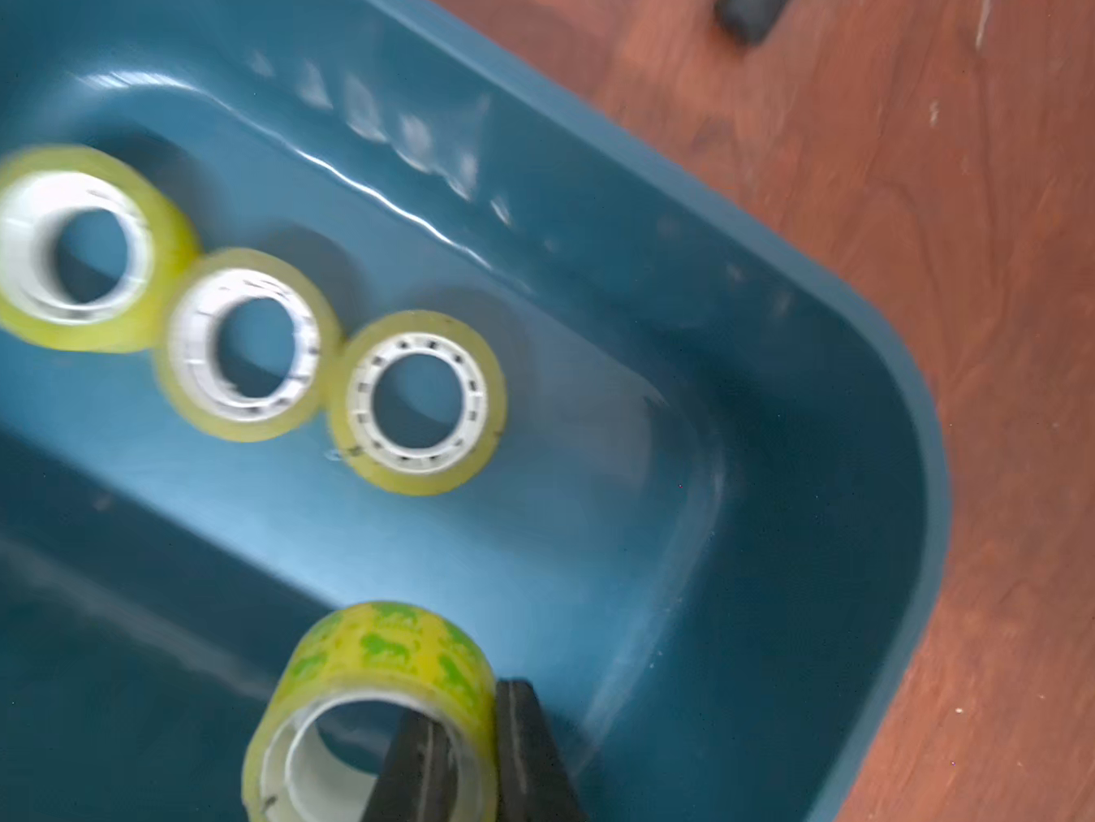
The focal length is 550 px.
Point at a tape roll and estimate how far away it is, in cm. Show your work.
Pixel: (43, 186)
Edge pixels: (28, 341), (116, 159)
Span in the image = sqrt((116 - 28)**2 + (341 - 159)**2) = 202 px
True span ~ 4.7 cm
Depth = focal length * true span / span in the image = 550 * 4.7 / 202 = 12.8 cm
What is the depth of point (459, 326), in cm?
15.0
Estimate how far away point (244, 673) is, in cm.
15.9
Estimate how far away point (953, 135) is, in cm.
18.1
